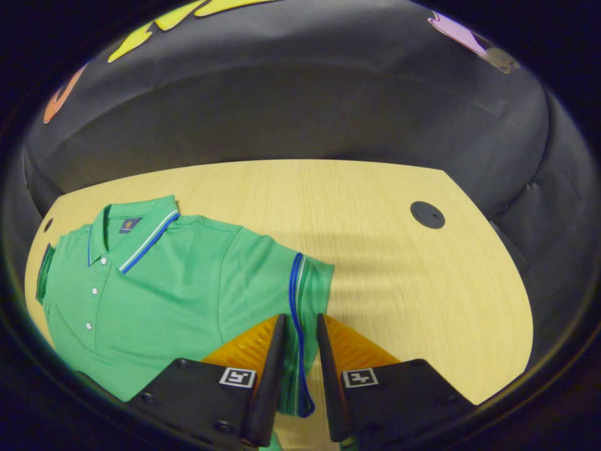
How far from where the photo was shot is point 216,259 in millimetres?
178

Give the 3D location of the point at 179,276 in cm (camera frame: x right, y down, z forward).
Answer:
(-11.5, 5.4, 16.0)

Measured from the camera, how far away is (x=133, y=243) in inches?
7.00

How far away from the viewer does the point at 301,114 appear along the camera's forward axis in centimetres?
25.8

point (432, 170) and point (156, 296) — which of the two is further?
point (432, 170)

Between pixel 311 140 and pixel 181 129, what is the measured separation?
21.8 centimetres

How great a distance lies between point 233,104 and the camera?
0.757 ft

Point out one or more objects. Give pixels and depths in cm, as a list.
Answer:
- round black grommet [427, 214]: 23.4 cm
- shirt [163, 282]: 15.2 cm

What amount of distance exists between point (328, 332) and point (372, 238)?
0.410ft

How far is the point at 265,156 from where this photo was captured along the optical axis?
322 mm

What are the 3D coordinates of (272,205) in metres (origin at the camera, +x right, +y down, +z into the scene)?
(-0.033, -0.027, 0.237)

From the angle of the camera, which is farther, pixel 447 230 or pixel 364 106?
pixel 364 106

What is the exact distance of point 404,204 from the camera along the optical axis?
247 mm

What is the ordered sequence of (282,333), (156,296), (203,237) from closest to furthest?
(282,333)
(156,296)
(203,237)

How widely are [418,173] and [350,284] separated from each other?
289mm

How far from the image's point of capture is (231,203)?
240 mm

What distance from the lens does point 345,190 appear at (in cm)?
26.3

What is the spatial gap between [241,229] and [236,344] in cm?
13.8
